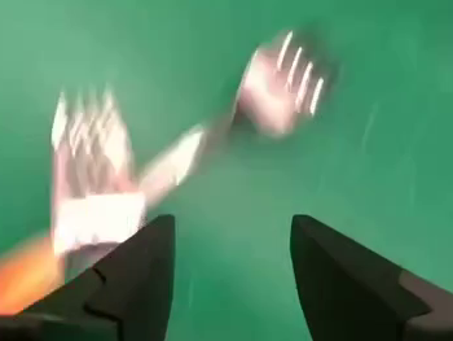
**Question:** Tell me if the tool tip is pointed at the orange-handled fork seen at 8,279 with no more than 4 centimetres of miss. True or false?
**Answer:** false

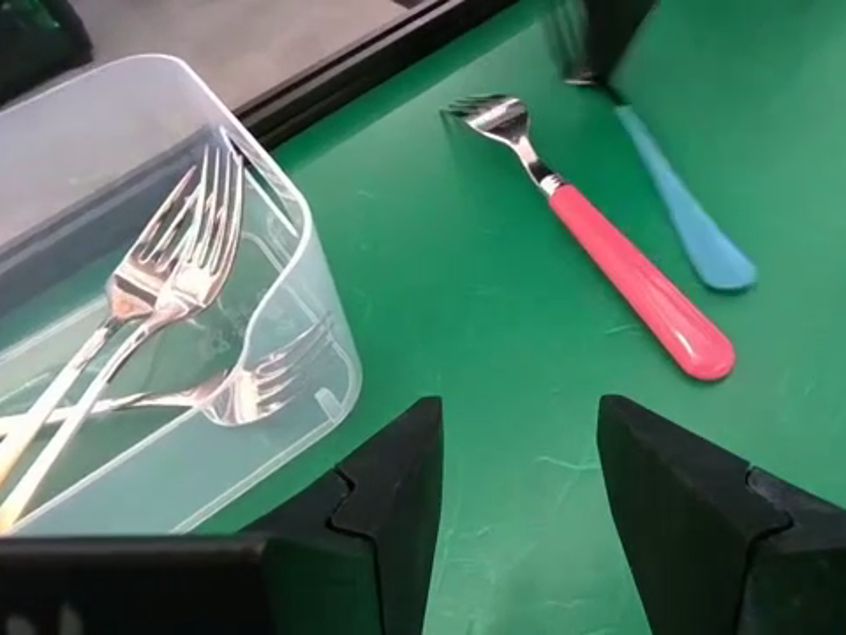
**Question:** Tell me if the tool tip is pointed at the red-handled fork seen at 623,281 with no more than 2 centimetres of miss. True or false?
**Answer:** false

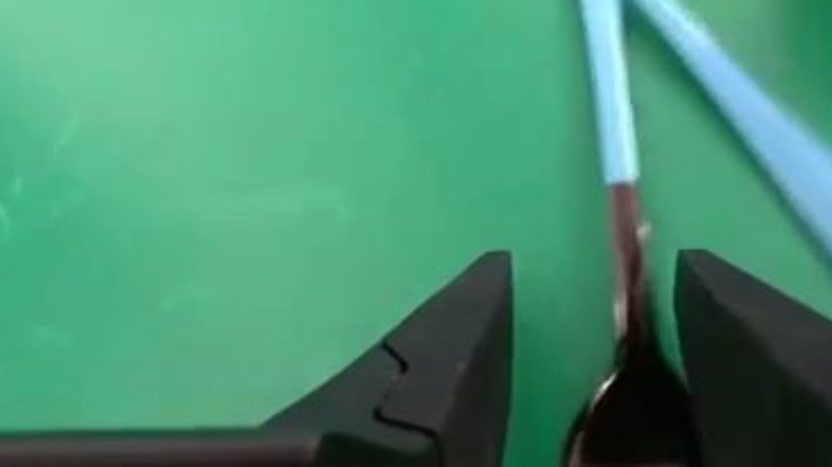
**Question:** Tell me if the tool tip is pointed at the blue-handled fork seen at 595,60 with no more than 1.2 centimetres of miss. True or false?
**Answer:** false

